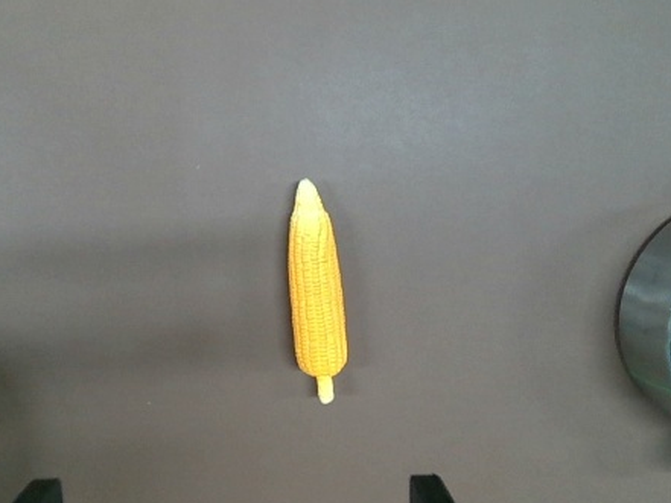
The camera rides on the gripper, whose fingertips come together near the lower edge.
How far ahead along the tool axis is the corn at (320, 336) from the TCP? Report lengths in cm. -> ~37 cm
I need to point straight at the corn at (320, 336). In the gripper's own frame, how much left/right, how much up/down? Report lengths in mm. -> right: 53 mm, down: 44 mm
